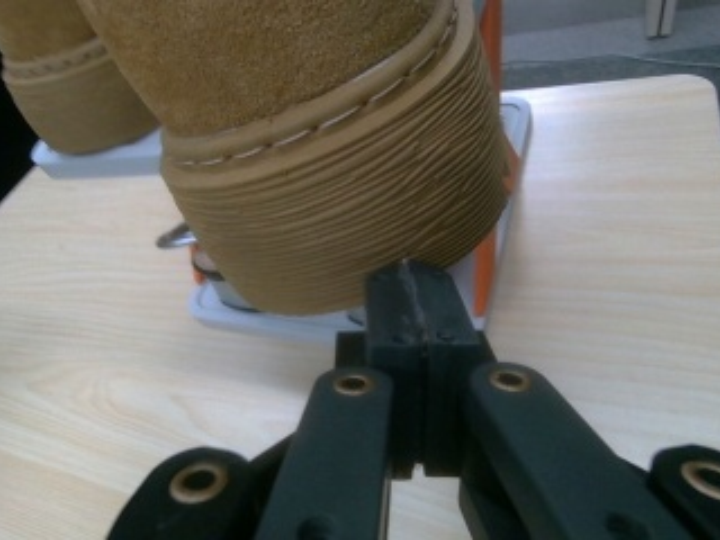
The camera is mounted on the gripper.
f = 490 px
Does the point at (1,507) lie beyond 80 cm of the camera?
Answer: Nope.
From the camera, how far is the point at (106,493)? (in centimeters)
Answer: 33.0 cm from the camera.
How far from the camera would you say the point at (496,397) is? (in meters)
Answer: I'd estimate 0.070 m.
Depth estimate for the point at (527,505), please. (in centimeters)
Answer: 5.6 cm or so.
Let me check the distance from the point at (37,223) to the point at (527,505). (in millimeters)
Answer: It comes to 677 mm.
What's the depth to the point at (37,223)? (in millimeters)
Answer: Roughly 588 mm.
